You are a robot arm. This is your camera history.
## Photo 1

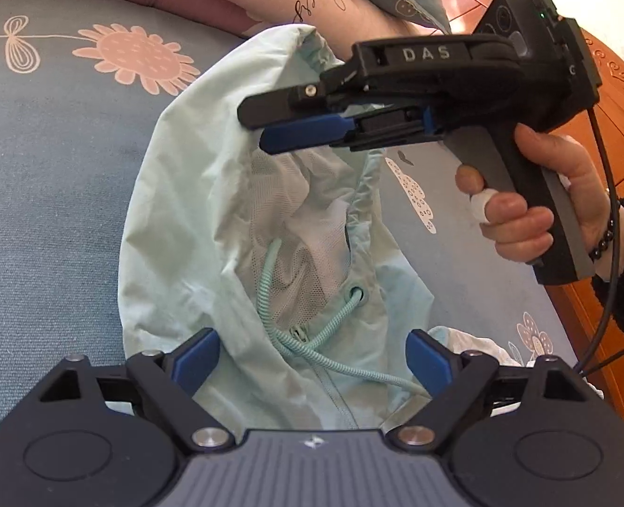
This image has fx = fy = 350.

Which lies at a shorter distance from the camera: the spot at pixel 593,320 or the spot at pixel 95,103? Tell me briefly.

The spot at pixel 95,103 sits closer.

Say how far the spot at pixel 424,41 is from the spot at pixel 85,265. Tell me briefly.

They're about 0.194 metres apart.

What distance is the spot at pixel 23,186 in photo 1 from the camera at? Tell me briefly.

Roughly 0.147 metres.

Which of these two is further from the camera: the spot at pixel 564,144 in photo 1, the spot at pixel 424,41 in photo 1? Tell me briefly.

The spot at pixel 564,144 in photo 1, I'd say.

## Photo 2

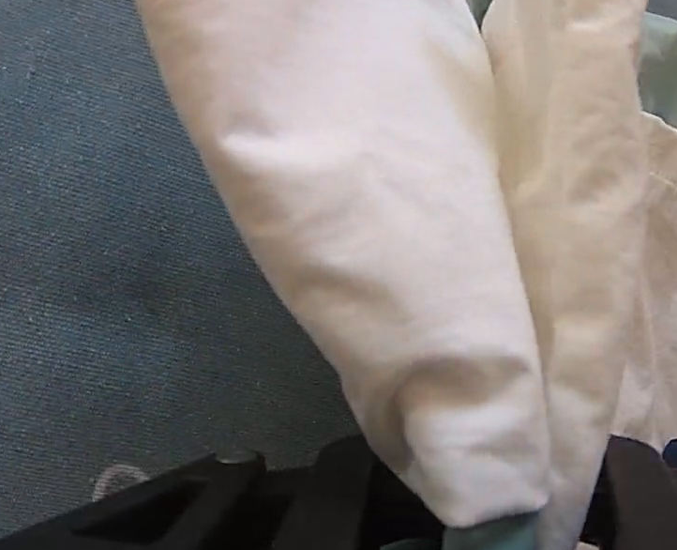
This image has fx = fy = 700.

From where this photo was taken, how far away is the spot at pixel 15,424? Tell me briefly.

0.200 metres.

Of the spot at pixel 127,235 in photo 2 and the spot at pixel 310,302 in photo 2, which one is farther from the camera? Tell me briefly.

The spot at pixel 127,235 in photo 2 is the farther one.

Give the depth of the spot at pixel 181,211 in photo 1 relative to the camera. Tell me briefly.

Maybe 0.138 metres.

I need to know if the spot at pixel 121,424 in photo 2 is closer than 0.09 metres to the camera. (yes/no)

No.

